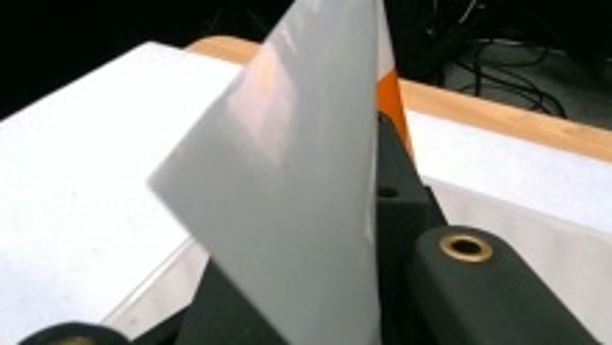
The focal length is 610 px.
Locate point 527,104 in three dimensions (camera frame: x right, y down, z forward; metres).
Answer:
(0.586, -0.183, 1.627)

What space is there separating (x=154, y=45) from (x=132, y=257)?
9.76 inches

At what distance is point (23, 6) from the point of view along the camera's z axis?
104.2 cm

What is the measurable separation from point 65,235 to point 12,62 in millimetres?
871

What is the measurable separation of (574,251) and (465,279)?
0.411ft

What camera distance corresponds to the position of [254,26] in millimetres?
1476

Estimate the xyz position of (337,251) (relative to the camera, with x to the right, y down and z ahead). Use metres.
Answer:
(0.003, 0.009, 0.067)

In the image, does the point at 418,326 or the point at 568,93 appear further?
the point at 568,93

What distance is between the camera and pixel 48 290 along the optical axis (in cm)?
29.4

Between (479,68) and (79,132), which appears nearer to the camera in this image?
(79,132)

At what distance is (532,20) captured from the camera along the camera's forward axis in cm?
179.6

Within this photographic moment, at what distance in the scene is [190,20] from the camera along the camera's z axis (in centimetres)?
140.9

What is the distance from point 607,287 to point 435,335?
132mm

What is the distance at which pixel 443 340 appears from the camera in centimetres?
6.7

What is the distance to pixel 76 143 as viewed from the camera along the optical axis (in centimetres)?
39.3

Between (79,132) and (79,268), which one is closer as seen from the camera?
(79,268)

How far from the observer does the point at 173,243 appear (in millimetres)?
315
